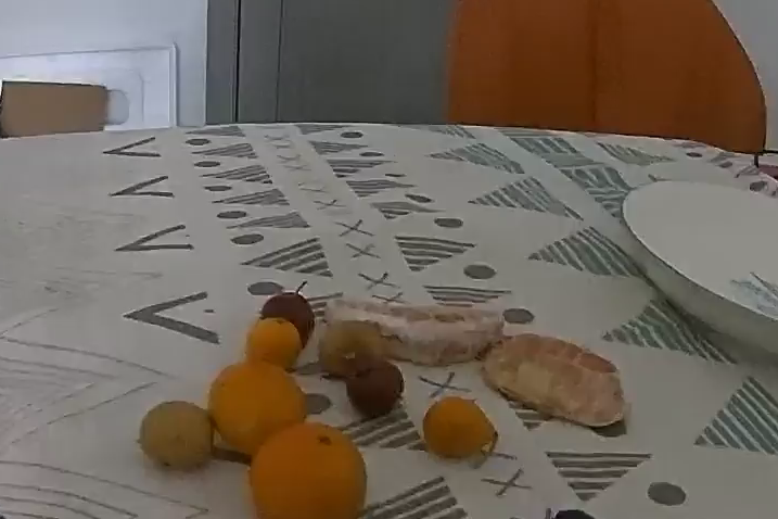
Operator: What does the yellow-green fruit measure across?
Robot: Approximately 28 mm.
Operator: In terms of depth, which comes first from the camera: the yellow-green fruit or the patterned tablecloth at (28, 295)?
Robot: The yellow-green fruit.
